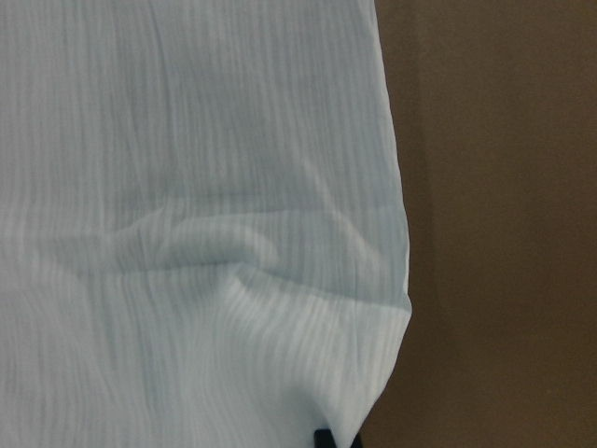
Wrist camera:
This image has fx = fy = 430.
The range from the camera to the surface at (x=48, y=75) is 21.0 cm.
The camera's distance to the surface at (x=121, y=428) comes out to 19.8 cm.
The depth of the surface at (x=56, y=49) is 21.0 cm.
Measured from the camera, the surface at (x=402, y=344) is 19.5 cm away.
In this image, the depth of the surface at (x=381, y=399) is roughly 19.4 cm.
